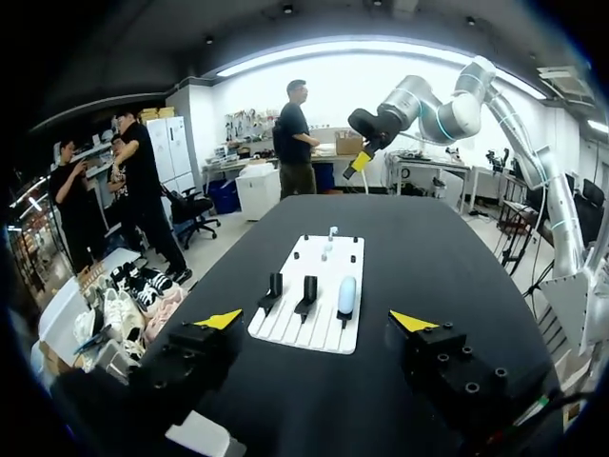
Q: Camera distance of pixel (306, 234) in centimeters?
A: about 53.7cm
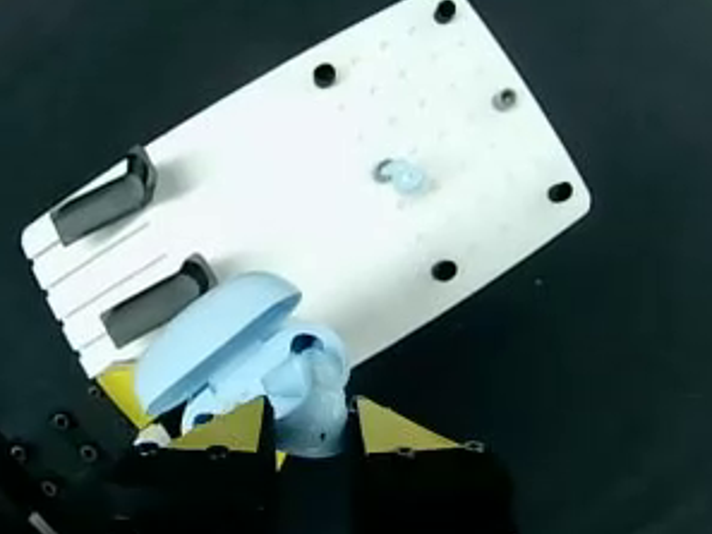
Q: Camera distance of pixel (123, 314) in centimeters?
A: about 23.0cm
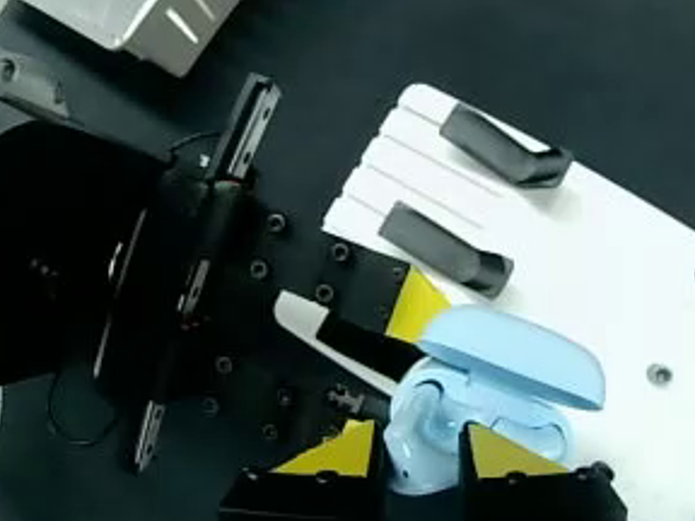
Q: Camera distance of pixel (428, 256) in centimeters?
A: about 24.3cm
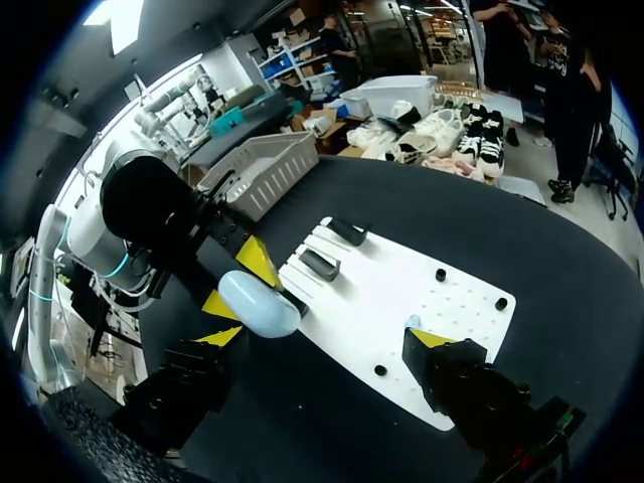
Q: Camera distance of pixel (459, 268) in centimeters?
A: about 21.9cm
